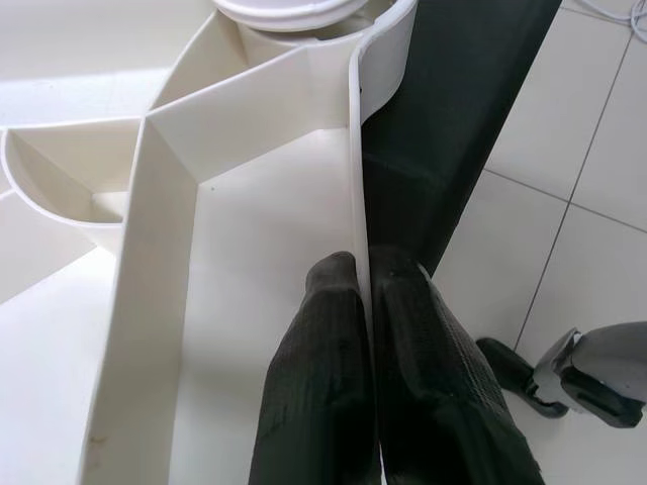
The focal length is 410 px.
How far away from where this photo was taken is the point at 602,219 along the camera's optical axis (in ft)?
2.730

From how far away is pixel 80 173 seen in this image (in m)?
0.170

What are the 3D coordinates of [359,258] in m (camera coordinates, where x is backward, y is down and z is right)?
(-0.083, 0.003, 0.007)

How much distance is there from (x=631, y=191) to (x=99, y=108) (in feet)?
3.215

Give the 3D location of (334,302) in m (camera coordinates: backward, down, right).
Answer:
(-0.070, 0.010, 0.001)

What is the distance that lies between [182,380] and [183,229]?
0.172ft

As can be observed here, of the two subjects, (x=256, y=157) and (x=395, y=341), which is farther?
(x=256, y=157)

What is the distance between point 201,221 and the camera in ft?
0.516

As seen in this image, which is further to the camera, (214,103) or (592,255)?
(592,255)

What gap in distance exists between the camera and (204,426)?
0.411 ft

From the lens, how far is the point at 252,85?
5.36 inches

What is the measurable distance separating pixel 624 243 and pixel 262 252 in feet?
3.002

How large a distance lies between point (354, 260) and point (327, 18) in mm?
82

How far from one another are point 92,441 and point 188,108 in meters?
0.101

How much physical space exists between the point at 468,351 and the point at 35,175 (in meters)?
0.169

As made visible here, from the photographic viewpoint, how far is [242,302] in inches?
5.47

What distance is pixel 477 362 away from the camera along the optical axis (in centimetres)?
6.2

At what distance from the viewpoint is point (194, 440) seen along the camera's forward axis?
124 millimetres

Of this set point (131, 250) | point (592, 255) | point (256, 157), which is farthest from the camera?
point (592, 255)

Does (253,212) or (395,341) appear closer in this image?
(395,341)

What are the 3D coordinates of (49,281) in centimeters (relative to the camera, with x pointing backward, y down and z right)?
(-17.2, 1.6, -11.7)

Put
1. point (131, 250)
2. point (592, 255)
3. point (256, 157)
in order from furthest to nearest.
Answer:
point (592, 255) → point (256, 157) → point (131, 250)

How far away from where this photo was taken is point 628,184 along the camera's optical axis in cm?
84.8
